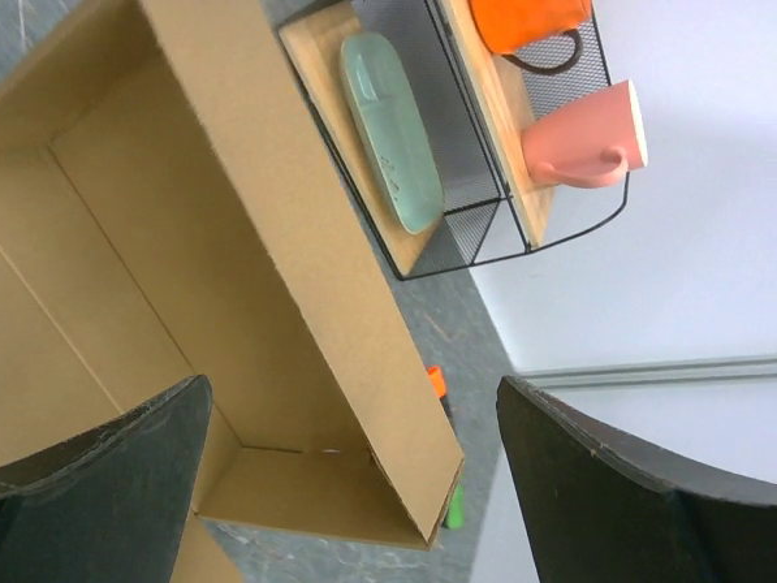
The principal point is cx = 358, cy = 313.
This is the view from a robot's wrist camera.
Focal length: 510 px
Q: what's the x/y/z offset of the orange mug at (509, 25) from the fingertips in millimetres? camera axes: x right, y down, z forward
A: [134, -272, 290]
